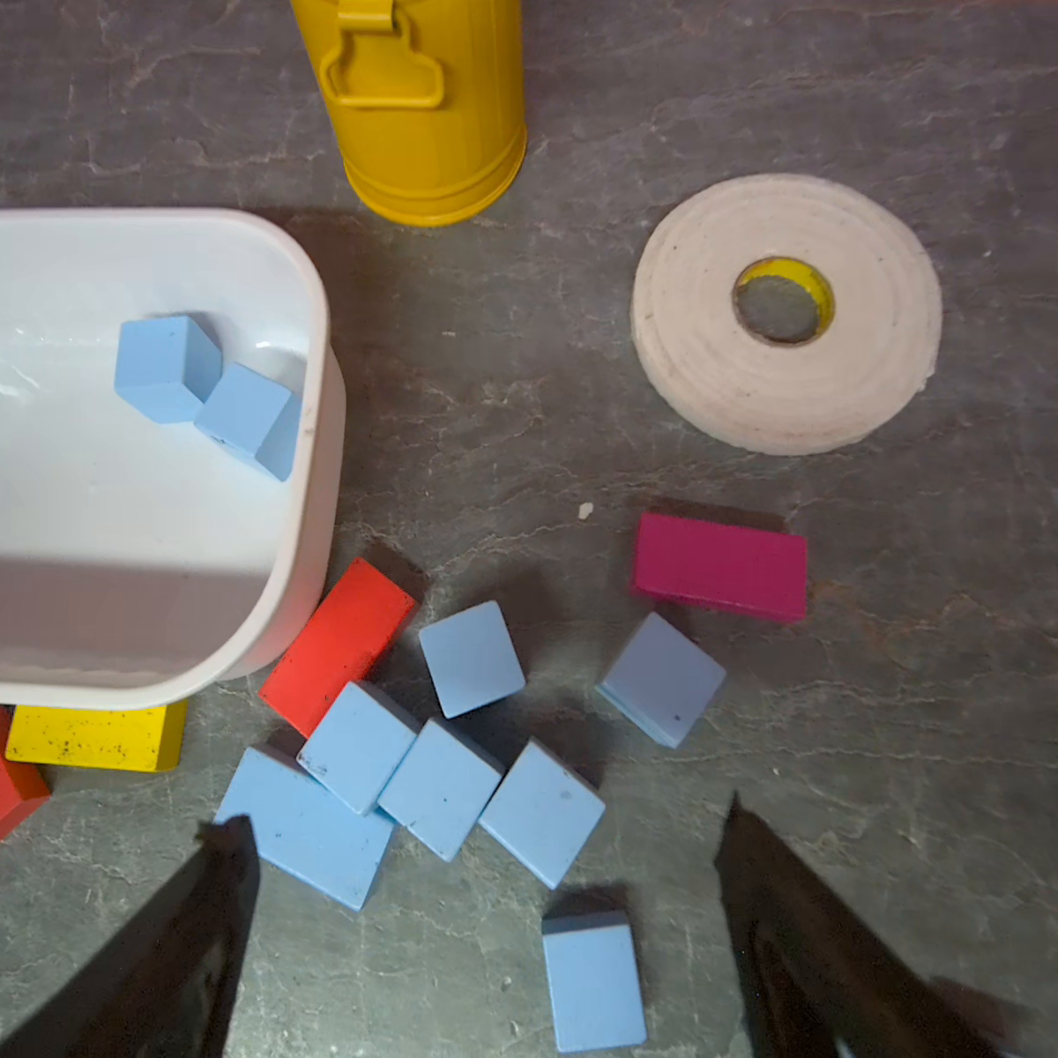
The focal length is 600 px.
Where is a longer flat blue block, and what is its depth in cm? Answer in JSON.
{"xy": [309, 839], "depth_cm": 20.6}
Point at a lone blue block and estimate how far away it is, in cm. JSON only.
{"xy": [593, 980], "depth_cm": 18.8}
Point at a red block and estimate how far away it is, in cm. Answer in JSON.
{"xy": [337, 642], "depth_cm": 22.2}
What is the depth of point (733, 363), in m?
0.244
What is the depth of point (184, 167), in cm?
30.8
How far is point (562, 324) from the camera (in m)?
0.266
